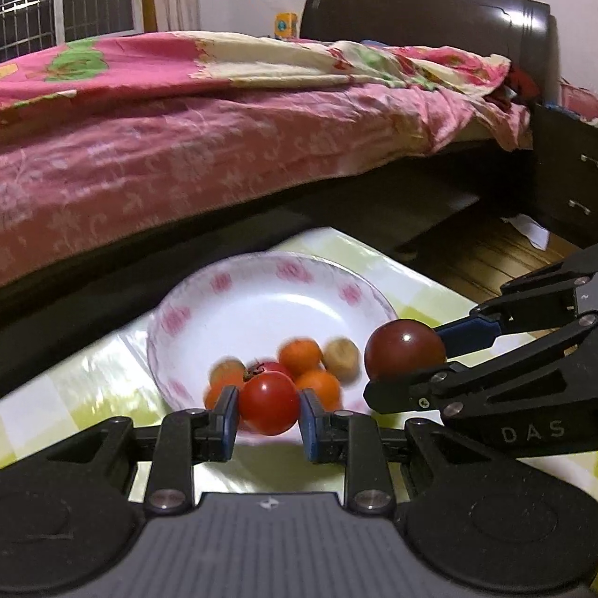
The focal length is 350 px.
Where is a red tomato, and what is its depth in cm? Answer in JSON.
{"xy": [267, 402], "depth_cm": 14.1}
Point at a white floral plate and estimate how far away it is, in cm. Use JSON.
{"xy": [241, 304], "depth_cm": 30.1}
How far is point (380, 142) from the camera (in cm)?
42.2
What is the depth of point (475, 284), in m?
0.79
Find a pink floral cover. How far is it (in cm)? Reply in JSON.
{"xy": [61, 152], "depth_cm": 22.2}
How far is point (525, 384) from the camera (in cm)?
8.5
